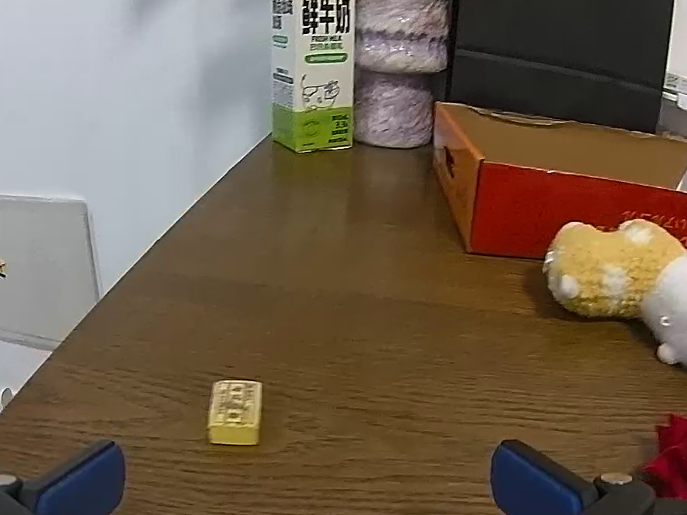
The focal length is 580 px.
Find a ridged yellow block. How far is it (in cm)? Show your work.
Pixel: (236, 412)
Edges: (207, 411), (261, 414)
Size in pixels = sqrt((261 - 207)^2 + (414 - 411)^2) = 54 px
Physical size ≈ 2.3 cm
Depth = focal length * physical size / size in pixels = 580 * 2.3 / 54 = 24.7 cm
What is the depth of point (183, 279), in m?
0.368
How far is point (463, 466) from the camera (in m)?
0.234
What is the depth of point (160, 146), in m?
0.841
